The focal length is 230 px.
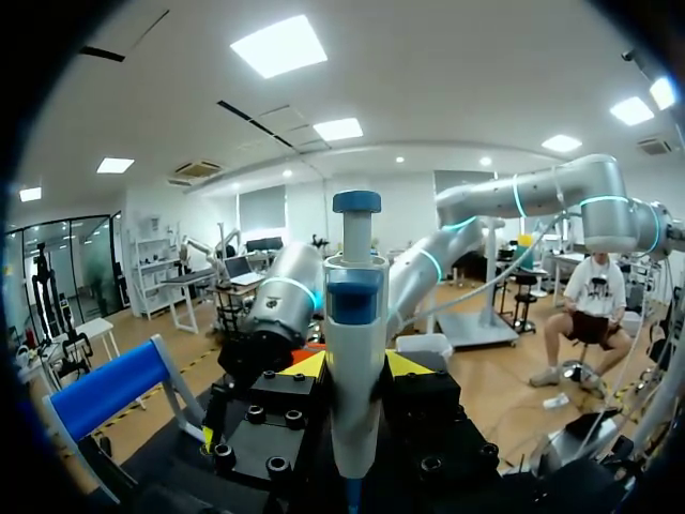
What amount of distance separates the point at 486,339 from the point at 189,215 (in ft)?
19.97

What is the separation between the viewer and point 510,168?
392.5cm

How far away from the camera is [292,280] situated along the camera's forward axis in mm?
349

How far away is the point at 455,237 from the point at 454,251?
36mm

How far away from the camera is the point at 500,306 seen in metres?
2.80

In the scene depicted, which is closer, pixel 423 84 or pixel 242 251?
pixel 423 84

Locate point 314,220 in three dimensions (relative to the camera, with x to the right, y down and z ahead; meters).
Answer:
(-0.964, -1.182, 5.467)

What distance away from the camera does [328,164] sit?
4170 mm

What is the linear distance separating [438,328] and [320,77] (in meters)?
2.90

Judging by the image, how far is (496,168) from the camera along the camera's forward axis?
4.13 metres

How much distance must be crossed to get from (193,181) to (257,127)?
2581mm

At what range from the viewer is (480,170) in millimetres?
4475

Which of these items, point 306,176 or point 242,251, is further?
point 306,176

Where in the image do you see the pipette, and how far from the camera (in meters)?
[355, 322], 0.086 meters

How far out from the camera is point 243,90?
1.46 meters

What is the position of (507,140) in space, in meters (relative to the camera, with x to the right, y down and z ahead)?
(2.531, -2.085, 2.647)

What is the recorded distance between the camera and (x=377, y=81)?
5.367 feet

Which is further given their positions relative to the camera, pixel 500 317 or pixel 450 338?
pixel 500 317
